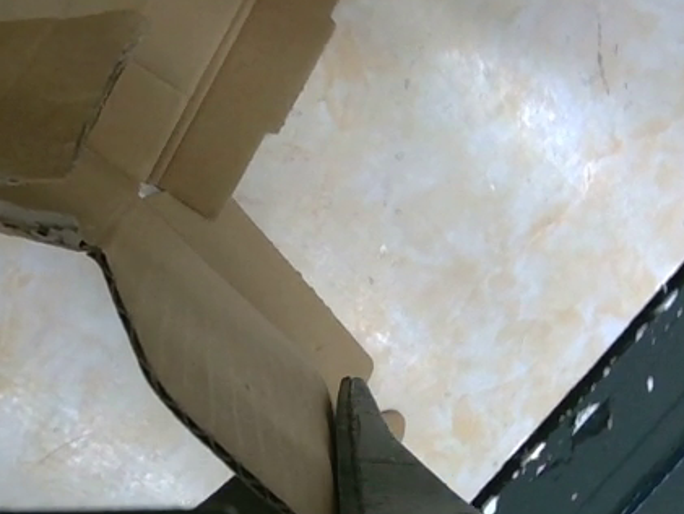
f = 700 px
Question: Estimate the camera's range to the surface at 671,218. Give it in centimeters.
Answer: 31.9

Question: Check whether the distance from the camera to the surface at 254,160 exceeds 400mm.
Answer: Nope

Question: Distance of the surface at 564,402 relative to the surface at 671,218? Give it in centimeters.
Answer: 9.7

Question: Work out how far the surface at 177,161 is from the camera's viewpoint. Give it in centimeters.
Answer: 27.3

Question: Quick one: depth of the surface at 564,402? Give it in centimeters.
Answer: 32.6

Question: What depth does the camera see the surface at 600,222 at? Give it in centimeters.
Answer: 31.3

